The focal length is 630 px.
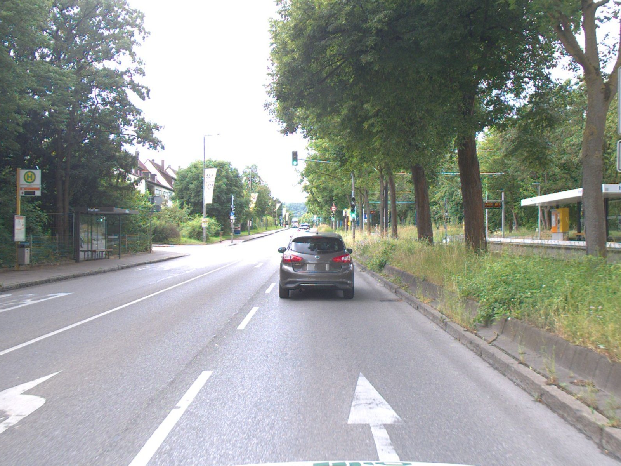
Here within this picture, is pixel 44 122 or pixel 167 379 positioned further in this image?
pixel 44 122

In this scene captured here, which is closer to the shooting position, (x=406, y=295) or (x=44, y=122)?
(x=406, y=295)

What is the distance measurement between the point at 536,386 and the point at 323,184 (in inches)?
2062

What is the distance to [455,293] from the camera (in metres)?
11.6

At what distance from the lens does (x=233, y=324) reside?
1047 centimetres

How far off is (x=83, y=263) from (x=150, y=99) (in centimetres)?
786

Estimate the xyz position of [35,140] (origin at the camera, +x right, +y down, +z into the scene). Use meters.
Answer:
(-13.72, -4.40, 31.67)

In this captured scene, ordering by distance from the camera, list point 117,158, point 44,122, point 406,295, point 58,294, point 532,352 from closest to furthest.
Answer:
point 532,352 → point 406,295 → point 58,294 → point 44,122 → point 117,158

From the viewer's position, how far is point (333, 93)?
61.5ft

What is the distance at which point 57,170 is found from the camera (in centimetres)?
2911

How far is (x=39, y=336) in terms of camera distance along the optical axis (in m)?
9.36

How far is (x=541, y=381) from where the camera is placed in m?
5.99

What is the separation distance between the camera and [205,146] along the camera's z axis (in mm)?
66567

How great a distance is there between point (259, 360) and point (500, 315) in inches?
135

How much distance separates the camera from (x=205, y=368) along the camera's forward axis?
711 cm

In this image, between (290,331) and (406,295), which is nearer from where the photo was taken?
(290,331)

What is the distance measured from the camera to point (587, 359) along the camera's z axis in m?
6.00

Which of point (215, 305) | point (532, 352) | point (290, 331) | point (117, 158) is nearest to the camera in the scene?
point (532, 352)

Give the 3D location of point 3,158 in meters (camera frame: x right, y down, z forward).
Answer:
(-13.67, -3.18, 28.37)

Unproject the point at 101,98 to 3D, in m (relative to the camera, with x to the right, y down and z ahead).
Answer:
(-9.26, -5.66, 28.04)

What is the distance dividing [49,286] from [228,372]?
14.0 meters

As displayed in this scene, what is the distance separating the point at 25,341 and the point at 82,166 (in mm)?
22757

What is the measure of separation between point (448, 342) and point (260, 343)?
266 cm
